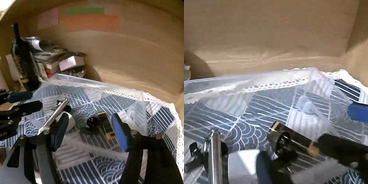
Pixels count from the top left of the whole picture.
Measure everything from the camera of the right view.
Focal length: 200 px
Prompt: Which is further into the scene, point (278, 26) or point (344, 52)?
1) point (344, 52)
2) point (278, 26)
Response: 1

Prompt: What's the distance between point (278, 26) and point (319, 134)?
1) 32.2cm
2) 21.9cm
Response: 2

Prompt: Of point (268, 56) and point (194, 24), which one is farther from the camera?
1) point (194, 24)
2) point (268, 56)
Response: 2

